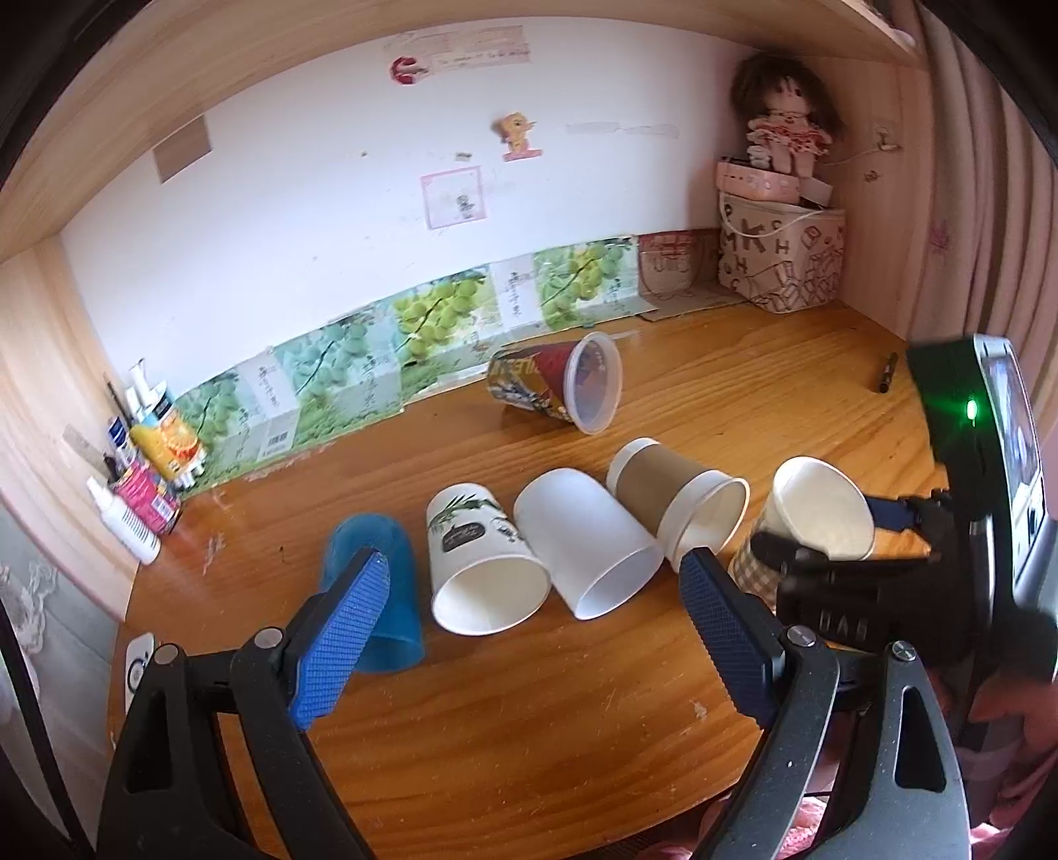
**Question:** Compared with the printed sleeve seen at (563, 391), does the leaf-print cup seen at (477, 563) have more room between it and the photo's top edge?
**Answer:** yes

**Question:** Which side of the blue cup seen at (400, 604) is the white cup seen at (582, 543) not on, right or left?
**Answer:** left

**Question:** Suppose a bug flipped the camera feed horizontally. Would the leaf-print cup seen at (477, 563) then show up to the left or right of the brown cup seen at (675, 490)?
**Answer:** right

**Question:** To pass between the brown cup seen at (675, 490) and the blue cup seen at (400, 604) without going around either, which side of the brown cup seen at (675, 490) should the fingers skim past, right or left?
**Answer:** left

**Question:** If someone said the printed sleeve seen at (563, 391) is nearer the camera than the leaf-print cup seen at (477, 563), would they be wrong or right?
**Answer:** wrong

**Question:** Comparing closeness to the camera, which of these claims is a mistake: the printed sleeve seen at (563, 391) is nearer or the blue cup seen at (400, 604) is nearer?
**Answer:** the printed sleeve is nearer

